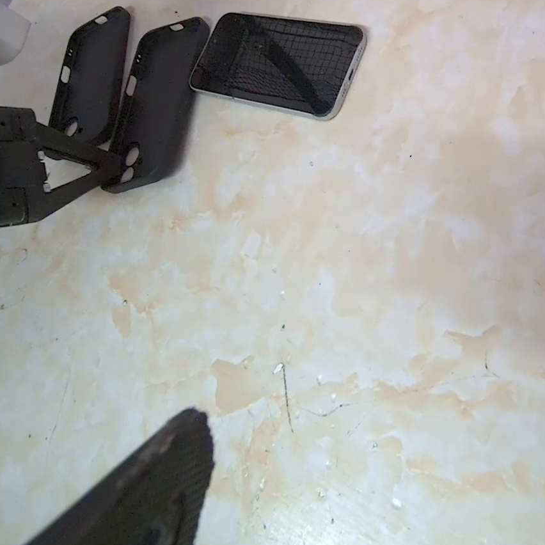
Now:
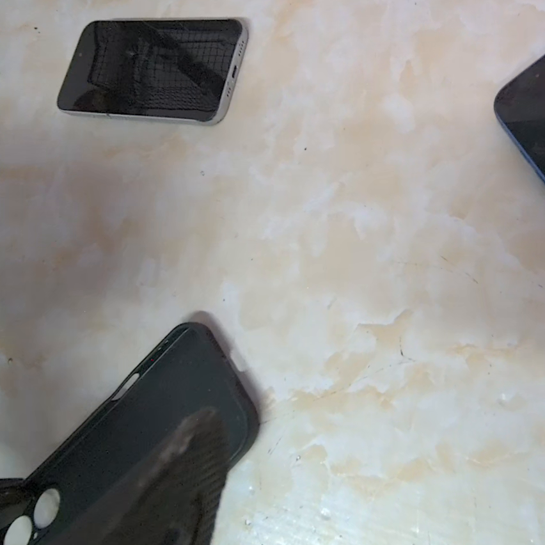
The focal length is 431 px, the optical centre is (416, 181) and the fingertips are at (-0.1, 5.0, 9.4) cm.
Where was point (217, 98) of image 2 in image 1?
[332, 96]
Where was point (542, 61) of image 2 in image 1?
out of view
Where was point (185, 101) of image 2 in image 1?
[302, 94]
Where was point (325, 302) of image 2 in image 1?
[416, 304]
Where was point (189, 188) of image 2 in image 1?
[298, 175]
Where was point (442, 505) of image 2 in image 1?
[513, 523]
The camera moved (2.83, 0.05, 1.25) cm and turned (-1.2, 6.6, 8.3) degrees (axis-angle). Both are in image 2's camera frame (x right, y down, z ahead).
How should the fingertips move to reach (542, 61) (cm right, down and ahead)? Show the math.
In image 1: out of view, so can't triangulate
Depth ≈ 21.3 cm
Right of the camera ≈ 6.2 cm
Down from the camera ≈ -5.6 cm
From the fingertips = (right, down, depth) - fingertips = (6.2, -5.6, 21.3) - (-0.1, 5.0, 9.4) = (6.3, -10.6, 11.9) cm
Would closing now pinch that exact spot? no
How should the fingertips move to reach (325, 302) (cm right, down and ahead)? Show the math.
In image 1: (416, 304)
Lens distortion: small
Without the rotation = (416, 304) rotated by (1.2, -6.6, -8.3) degrees = (384, 297)
Disparity in x = 384 - 325 = 59 px
Pixels from centre = 384 - 416 = -32 px
Depth = (focal length · move right - pixels from centre · move ahead) / disparity = (431 · 2.83 - (-32) · 1.25) / 59 = (1219.73 - (-40)) / 59 = 1259.73 / 59 = 21.4 cm
Right of the camera ≈ -4.5 cm
Down from the camera ≈ 5.6 cm
From the fingertips = (right, down, depth) - fingertips = (-4.5, 5.6, 21.4) - (-0.1, 5.0, 9.4) = (-4.4, 0.6, 12.0) cm
Would closing now pinch that exact spot? no
